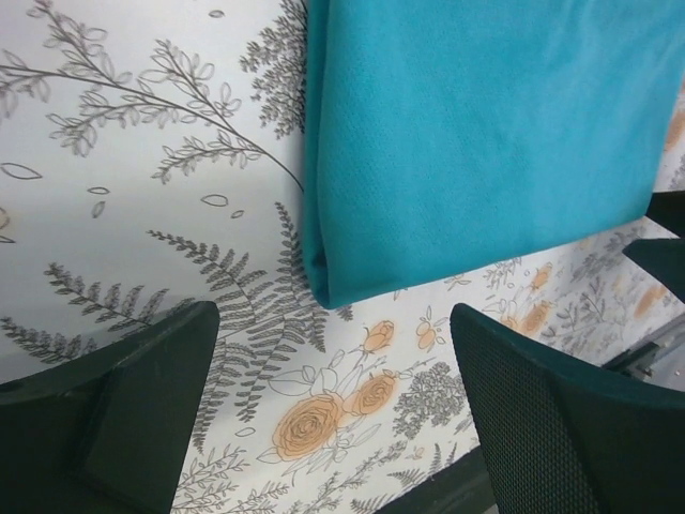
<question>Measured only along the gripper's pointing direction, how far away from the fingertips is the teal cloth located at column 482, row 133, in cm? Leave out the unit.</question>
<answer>6.5</answer>
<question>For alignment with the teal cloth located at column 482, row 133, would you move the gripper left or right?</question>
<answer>right</answer>
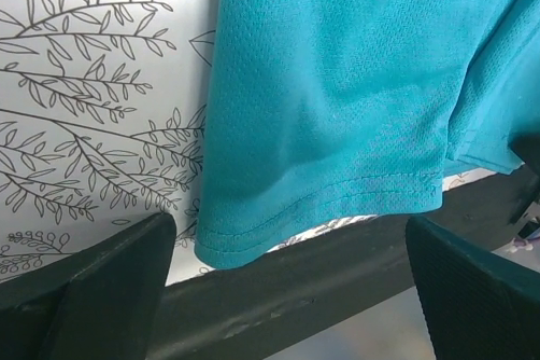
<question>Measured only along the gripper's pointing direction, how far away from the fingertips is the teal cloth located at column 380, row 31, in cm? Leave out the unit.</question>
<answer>4.3</answer>
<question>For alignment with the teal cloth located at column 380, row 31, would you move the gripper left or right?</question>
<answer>right</answer>
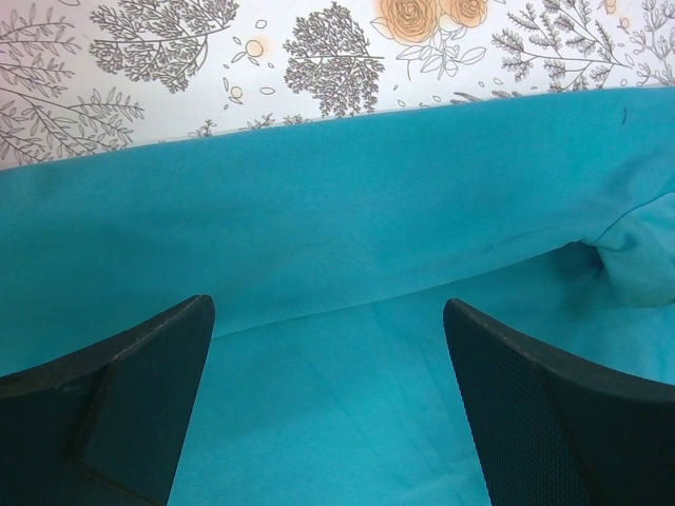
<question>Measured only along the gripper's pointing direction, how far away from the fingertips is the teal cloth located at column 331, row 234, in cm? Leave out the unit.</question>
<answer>7.8</answer>
